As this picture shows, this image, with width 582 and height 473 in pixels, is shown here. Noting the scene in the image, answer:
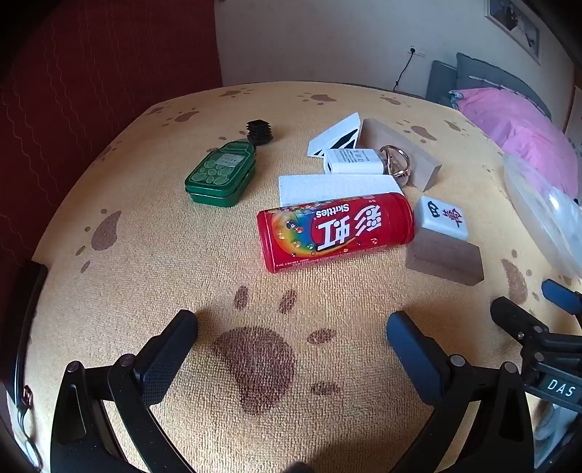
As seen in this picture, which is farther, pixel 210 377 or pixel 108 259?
pixel 108 259

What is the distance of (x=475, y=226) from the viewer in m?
0.146

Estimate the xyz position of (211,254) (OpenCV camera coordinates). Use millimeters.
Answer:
(-51, 4, 136)

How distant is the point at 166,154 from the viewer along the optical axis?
22.1 centimetres

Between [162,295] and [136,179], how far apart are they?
0.157 meters

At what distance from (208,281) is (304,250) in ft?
0.194

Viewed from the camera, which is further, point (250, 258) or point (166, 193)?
point (166, 193)

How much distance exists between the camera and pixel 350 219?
0.114 m

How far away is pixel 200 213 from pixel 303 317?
0.350ft

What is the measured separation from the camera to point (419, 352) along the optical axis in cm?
7.1

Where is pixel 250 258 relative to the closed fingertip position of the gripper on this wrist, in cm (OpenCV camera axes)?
(-2.4, -2.8, 0.3)

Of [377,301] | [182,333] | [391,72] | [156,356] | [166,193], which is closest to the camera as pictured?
[156,356]

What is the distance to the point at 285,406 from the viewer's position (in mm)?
85

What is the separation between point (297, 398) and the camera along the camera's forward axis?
0.087 metres

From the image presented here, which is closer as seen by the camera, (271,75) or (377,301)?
(377,301)

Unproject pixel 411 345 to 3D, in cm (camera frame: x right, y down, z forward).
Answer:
(5.1, 4.2, 7.8)

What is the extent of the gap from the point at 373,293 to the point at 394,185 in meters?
0.085

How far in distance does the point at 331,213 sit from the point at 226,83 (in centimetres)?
164.6

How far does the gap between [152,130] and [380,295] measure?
40.0 cm

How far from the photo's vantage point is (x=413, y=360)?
2.94 inches

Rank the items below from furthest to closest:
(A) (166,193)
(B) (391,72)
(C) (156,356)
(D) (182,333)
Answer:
(B) (391,72) → (A) (166,193) → (D) (182,333) → (C) (156,356)

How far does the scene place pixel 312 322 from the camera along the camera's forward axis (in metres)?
0.110

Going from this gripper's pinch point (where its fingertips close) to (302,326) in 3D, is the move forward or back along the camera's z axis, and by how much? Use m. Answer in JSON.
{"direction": "back", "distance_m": 0.022}

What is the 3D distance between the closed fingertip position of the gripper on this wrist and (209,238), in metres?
0.069

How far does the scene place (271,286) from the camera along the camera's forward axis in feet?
0.401

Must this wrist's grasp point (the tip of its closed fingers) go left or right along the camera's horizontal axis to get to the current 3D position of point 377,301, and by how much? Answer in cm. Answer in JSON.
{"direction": "right", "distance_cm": 4.7}

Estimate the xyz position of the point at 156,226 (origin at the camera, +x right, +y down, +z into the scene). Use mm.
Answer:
(-105, -16, 152)
